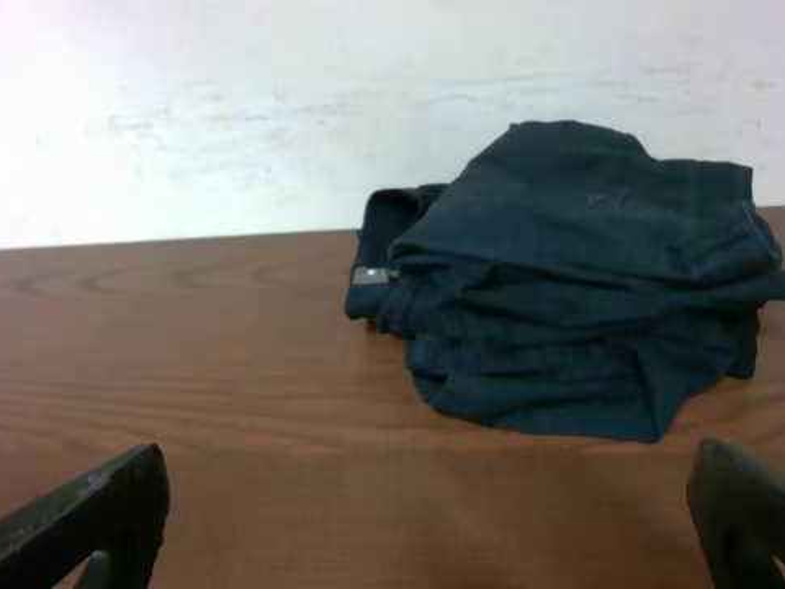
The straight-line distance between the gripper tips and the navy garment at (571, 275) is 26.7 centimetres.
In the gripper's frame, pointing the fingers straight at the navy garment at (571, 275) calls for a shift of 9.3 centimetres to the right and 6.0 centimetres down.
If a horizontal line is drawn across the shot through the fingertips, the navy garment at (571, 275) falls above it.
